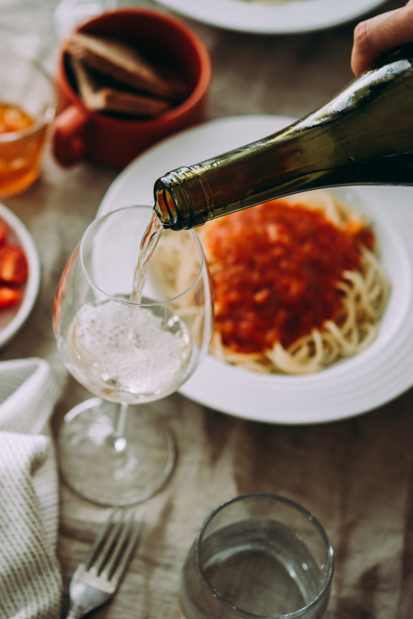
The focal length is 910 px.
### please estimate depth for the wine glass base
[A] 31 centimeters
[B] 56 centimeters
[B] 56 centimeters

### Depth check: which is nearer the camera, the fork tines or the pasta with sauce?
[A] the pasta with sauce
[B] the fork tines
[B] the fork tines

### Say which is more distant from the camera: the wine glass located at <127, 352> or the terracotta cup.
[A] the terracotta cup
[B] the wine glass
[A] the terracotta cup

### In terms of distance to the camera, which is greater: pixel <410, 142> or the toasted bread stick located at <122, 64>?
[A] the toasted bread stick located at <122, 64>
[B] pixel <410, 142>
[A] the toasted bread stick located at <122, 64>

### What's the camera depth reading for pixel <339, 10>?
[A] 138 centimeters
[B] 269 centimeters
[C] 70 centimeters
[C] 70 centimeters

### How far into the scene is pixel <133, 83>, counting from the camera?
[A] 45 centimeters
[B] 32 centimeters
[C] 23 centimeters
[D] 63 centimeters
[D] 63 centimeters

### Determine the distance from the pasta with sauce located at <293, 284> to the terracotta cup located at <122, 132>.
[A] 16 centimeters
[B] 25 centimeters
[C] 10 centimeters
[A] 16 centimeters

